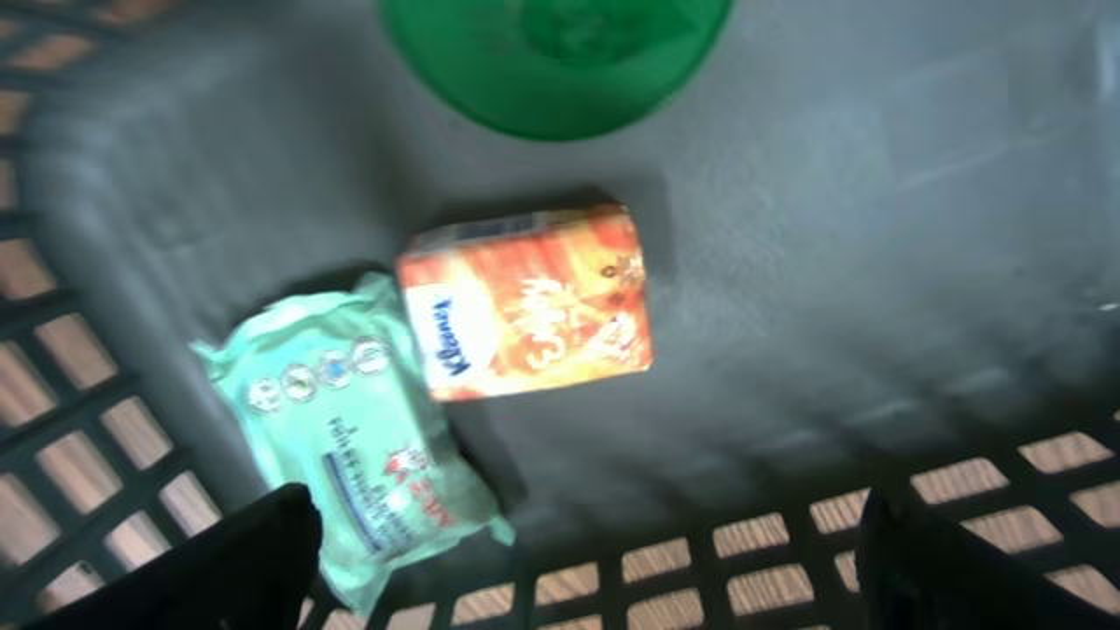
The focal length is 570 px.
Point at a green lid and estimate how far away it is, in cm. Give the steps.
Location: (553, 69)
Edges: (417, 70), (693, 70)
Span in pixels = 693 - 417 = 276 px
Actual span ≈ 8.8 cm
Distance = focal length × actual span / span in pixels = 570 × 8.8 / 276 = 18.2 cm
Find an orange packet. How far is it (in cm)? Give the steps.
Location: (522, 282)
Edges: (412, 320), (644, 284)
Span in pixels = √((644 - 412)² + (320 - 284)²) = 235 px
Actual span ≈ 7.5 cm
Distance = focal length × actual span / span in pixels = 570 × 7.5 / 235 = 18.2 cm
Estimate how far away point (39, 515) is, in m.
0.175
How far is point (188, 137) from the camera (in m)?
0.195
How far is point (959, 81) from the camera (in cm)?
17.5
